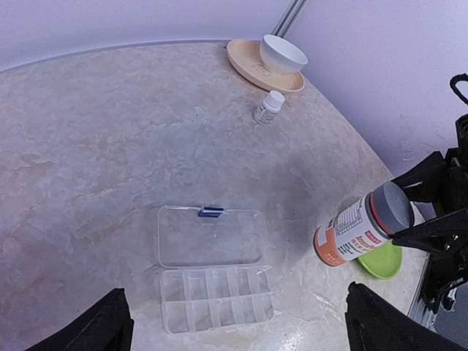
- Scanning the picture right to left like Arabic text, which would you reach first, the small white bottle at <270, 105> or the lid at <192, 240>?
1. the small white bottle
2. the lid
- 1. the small white bottle
- In a y-up frame laid over the photo, is the y component of the offset vector from the lid toward the small white bottle at <270, 105> negative or positive?
1. negative
2. positive
- 2. positive
- Scanning the picture right to left like Arabic text, which would you reach first, the small white bottle at <270, 105> or the lid?
1. the small white bottle
2. the lid
- 1. the small white bottle
- In a depth map from this camera where larger values mean farther, would the lid have a smaller value than the small white bottle at <270, 105>?
1. no
2. yes
- 2. yes
